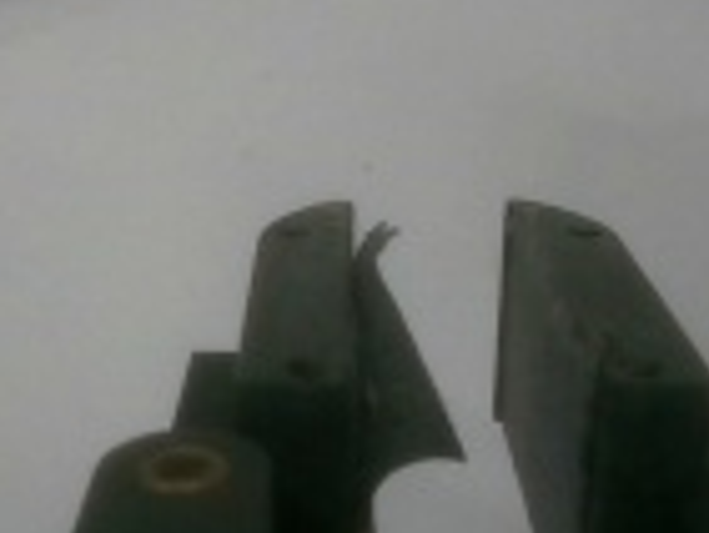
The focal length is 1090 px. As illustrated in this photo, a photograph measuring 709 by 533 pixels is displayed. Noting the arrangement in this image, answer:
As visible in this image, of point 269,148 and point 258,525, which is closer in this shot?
point 258,525

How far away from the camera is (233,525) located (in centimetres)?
6.8

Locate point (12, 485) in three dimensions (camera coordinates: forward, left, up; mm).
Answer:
(177, 56, -35)

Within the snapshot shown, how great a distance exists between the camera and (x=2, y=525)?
6.93 inches

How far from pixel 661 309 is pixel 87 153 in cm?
12.6

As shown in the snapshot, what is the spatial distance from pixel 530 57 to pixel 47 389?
3.74 inches

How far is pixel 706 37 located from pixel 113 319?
10.4 centimetres

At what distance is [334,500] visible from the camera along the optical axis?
8.0 centimetres

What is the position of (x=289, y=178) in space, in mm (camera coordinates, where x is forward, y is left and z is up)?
(177, 11, 14)

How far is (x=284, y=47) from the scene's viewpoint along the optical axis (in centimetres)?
18.3

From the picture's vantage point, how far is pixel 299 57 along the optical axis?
18.2 centimetres

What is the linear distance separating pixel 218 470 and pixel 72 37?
13.9 centimetres

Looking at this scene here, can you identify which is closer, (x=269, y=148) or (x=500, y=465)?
(x=500, y=465)

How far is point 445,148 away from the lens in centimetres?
17.2

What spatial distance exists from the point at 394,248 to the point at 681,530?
0.313 ft

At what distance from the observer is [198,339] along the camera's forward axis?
0.574ft

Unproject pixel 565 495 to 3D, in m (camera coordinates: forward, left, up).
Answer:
(0.084, -0.016, -0.017)

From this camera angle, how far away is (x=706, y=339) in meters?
0.155

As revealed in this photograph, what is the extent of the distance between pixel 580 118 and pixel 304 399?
0.101m

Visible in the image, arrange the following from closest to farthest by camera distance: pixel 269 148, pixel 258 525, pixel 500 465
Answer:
pixel 258 525 < pixel 500 465 < pixel 269 148

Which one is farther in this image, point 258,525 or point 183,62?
point 183,62

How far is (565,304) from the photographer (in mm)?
88

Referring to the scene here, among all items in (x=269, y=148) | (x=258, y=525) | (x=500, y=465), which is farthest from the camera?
(x=269, y=148)
